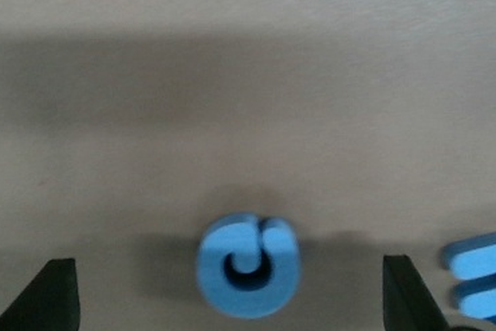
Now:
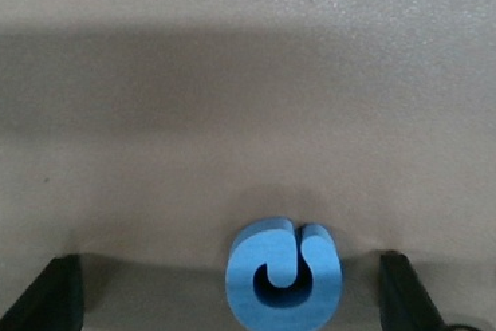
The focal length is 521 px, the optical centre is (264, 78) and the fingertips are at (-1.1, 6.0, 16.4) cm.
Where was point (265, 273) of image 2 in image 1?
[232, 261]
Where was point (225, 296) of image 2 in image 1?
[198, 282]
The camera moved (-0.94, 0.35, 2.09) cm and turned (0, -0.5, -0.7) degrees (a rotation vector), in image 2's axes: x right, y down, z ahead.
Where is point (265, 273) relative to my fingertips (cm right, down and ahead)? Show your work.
Match in image 1: (232, 261)
Lens distortion: small
With the camera's turn undone = (232, 261) rotated by (0, 0.5, 0.7) degrees = (234, 261)
Shift in x = 234 - 265 = -31 px
Pixels from centre = 234 - 264 = -30 px
Depth = (focal length * move right - pixels from centre * move ahead) / shift = (521 * (-0.94) - (-30) * 2.09) / (-31) = (-489.74 - (-62.7)) / (-31) = -427.04 / (-31) = 13.8 cm
Right of the camera = (x - centre x) * depth / focal length = (265 - 264) * 13.8 / 521 = 0.0 cm
Down from the camera = (y - centre y) * depth / focal length = (273 - 78) * 13.8 / 521 = 5.2 cm
Offset = (right, down, depth) - fingertips = (0.0, 5.2, 13.8) - (-1.1, 6.0, 16.4) = (1.1, -0.8, -2.6) cm
Is that point where the fingertips would close? maybe
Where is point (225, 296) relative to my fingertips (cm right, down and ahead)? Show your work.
Match in image 1: (198, 282)
Lens distortion: small
With the camera's turn undone = (198, 282) rotated by (0, 0.5, 0.7) degrees = (200, 281)
Shift in x = 200 - 225 = -25 px
Pixels from centre = 200 - 264 = -64 px
Depth = (focal length * move right - pixels from centre * move ahead) / shift = (521 * (-0.94) - (-64) * 2.09) / (-25) = (-489.74 - (-133.76)) / (-25) = -355.98 / (-25) = 14.2 cm
Right of the camera = (x - centre x) * depth / focal length = (225 - 264) * 14.2 / 521 = -1.1 cm
Down from the camera = (y - centre y) * depth / focal length = (296 - 78) * 14.2 / 521 = 5.9 cm
Offset = (right, down, depth) - fingertips = (-1.1, 5.9, 14.2) - (-1.1, 6.0, 16.4) = (0.0, -0.1, -2.2) cm
Is that point where the fingertips would close? yes
